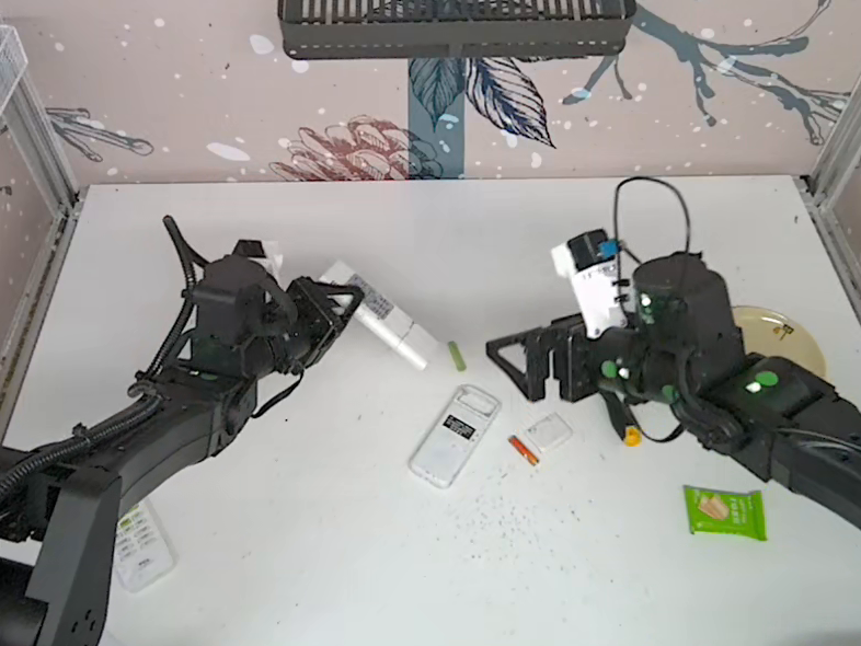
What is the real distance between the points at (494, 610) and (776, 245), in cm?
67.6
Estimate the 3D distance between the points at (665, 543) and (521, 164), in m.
0.591
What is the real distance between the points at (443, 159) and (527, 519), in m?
0.567
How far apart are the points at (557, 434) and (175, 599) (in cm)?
47.1
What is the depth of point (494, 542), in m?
0.882
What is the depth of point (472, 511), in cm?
90.3
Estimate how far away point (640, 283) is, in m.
0.627
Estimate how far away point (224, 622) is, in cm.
82.9
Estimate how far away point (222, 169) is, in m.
1.234
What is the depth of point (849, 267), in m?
1.190
